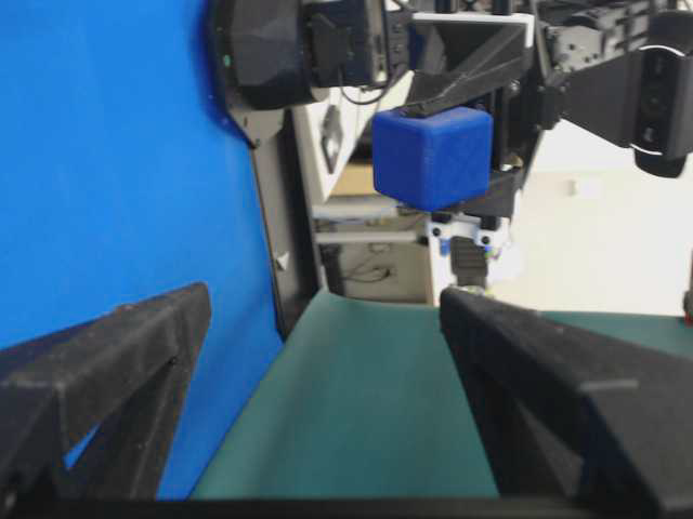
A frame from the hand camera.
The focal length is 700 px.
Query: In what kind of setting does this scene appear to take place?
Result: The scene appears to take place indoors, in a robotics workspace with a pale wall in the background.
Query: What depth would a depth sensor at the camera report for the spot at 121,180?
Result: 56.6 cm or so.
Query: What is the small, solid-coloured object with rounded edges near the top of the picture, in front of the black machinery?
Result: It is a blue block.
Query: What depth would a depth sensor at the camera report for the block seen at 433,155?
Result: 29.8 cm from the camera.
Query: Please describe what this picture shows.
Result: The picture shows a blue block held by a black robotic arm above blue and green surfaces, with the dark fingers of another gripper in the foreground.
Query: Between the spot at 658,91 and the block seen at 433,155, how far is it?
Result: My estimate is 16.2 cm.
